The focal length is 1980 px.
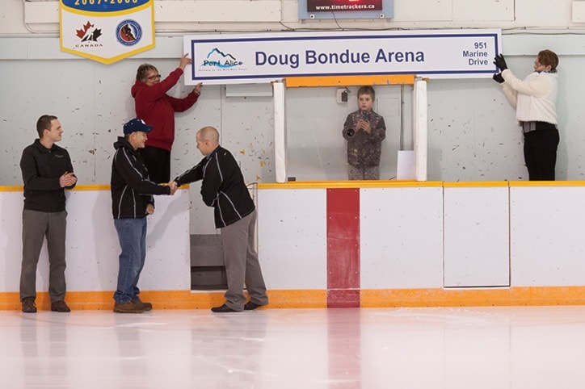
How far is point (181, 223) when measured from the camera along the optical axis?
18.3 metres

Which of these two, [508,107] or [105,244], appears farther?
[508,107]

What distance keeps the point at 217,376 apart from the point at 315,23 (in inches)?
399

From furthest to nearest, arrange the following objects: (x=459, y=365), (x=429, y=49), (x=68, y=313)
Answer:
(x=429, y=49) > (x=68, y=313) > (x=459, y=365)

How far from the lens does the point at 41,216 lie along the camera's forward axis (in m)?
17.8

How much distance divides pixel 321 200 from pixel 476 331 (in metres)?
3.55

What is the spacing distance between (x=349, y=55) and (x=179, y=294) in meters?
4.08

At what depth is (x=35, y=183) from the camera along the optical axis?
696 inches

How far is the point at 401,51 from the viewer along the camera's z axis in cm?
2116

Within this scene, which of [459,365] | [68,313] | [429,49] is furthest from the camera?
[429,49]

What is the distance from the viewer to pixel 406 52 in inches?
834

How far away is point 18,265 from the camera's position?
59.8 ft

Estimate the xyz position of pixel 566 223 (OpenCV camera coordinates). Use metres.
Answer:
(2.55, 0.27, 18.53)

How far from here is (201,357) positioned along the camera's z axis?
1302cm

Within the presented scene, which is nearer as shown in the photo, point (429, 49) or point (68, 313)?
point (68, 313)

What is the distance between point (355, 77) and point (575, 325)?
19.0 feet

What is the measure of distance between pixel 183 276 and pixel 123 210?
1.09m

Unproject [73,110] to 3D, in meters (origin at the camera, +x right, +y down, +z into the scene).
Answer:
(-2.37, -0.91, 21.52)

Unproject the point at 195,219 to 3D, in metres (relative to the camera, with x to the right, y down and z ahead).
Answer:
(-1.04, 0.27, 21.44)

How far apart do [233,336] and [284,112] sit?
4.60 metres

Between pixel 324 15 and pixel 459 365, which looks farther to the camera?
pixel 324 15

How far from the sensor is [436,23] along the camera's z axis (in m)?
21.4

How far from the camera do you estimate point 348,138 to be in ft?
67.3
